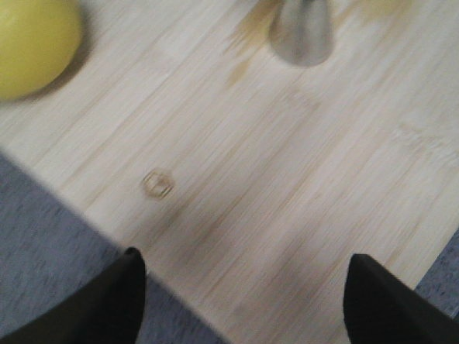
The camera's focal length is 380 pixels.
Q1. Distance and direction, both horizontal and vertical, from the gripper's aim to the lemon at pixel (40, 30)? Measure in centimeters. Format: JSON Positive means left and up.
A1. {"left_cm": 10, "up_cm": 7}

Q2. Would the gripper still be short of the board at pixel (250, 170) after advancing 4cm in the direction it points? Format: JSON
A2. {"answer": true}

Q3. How far does the camera sit from the lemon at pixel (40, 30)? Measure in centimeters. Format: JSON
A3. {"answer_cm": 18}

